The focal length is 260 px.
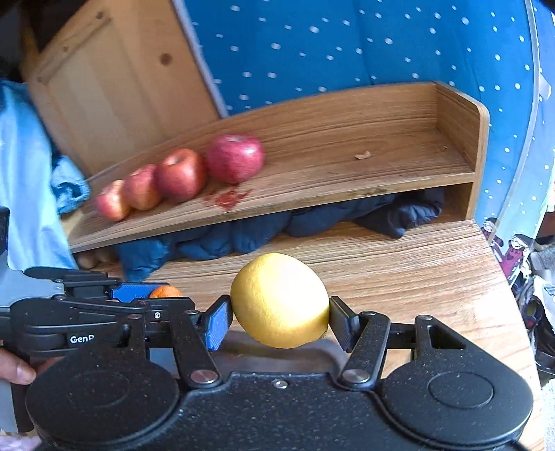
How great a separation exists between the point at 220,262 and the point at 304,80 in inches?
9.89

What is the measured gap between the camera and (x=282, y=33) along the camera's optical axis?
0.731ft

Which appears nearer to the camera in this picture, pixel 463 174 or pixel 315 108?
pixel 463 174

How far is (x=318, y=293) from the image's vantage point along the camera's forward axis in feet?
0.429

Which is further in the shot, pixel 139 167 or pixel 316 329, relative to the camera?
pixel 139 167

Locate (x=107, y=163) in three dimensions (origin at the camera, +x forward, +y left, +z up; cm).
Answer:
(38.5, 31.9, 13.8)

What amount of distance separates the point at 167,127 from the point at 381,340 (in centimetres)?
38.0

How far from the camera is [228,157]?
0.276m

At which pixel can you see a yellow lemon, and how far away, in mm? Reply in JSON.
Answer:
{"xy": [280, 300], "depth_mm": 123}

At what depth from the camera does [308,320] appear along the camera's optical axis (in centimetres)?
12.3

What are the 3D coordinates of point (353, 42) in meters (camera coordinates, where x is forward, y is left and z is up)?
(0.229, -0.085, 0.227)

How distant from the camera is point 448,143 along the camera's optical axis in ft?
0.821

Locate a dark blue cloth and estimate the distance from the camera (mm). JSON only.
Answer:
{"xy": [243, 236], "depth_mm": 316}

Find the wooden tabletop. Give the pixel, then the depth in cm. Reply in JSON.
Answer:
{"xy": [399, 264], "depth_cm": 24.8}

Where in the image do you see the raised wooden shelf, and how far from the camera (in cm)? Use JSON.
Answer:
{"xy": [347, 152], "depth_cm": 29.3}

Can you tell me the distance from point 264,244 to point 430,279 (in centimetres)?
19.9

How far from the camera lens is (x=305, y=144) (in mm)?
322

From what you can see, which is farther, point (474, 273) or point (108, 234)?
point (108, 234)

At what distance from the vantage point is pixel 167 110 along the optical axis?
0.311 m

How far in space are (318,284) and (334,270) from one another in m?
0.140

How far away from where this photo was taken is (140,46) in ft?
0.774
